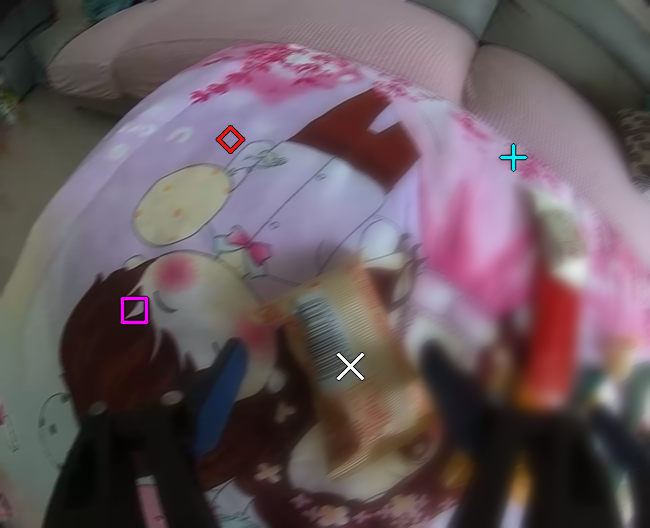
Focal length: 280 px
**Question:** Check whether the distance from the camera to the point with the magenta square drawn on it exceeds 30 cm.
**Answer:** no

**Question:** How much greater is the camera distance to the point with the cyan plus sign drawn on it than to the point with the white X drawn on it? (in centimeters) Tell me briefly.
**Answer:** Around 11.1 cm, I think.

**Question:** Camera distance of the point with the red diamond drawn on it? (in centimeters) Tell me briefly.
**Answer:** Somewhere near 17.6 cm.

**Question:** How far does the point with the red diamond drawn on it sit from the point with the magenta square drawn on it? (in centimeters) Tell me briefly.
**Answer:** The distance is about 13.1 cm.

